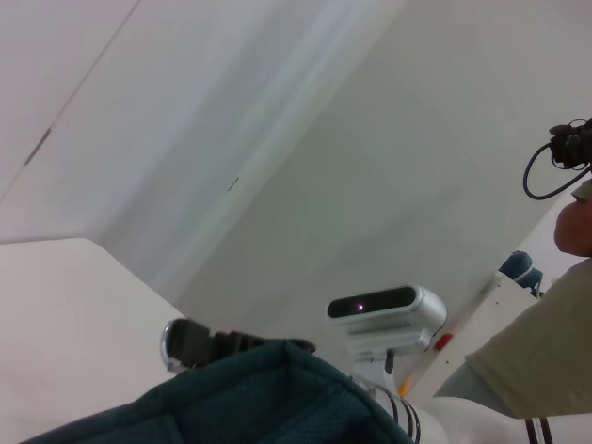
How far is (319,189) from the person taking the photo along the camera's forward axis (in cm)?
160.2

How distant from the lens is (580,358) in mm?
858

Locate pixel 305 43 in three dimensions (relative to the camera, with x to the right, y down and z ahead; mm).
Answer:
(16, -314, 1013)

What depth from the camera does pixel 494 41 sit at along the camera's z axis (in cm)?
151.3

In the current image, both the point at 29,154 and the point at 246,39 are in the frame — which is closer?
the point at 29,154

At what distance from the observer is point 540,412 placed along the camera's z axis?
898 mm

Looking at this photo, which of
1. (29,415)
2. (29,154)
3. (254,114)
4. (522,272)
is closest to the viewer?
(29,415)

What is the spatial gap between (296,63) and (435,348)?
98.1 cm

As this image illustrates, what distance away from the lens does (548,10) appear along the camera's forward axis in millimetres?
1485

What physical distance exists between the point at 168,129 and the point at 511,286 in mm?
1187

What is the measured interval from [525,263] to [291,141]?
908 millimetres

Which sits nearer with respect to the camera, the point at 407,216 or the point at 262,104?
the point at 262,104

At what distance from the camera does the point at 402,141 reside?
158.2 cm

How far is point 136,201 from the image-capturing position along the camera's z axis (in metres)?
0.852

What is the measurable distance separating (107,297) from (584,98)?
52.71 inches

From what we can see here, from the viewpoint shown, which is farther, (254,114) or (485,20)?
(485,20)

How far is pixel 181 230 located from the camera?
1.167 meters

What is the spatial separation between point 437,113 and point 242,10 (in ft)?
3.156

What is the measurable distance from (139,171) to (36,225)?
0.175m

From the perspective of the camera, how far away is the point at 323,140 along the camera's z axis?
159.1 cm

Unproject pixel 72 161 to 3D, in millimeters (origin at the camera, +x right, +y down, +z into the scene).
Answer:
(-240, -65, 616)

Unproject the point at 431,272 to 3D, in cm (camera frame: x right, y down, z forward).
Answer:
(38.1, 14.2, 162.3)

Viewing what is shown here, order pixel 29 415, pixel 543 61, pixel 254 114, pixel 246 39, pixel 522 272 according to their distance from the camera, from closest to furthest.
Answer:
1. pixel 29 415
2. pixel 246 39
3. pixel 254 114
4. pixel 543 61
5. pixel 522 272
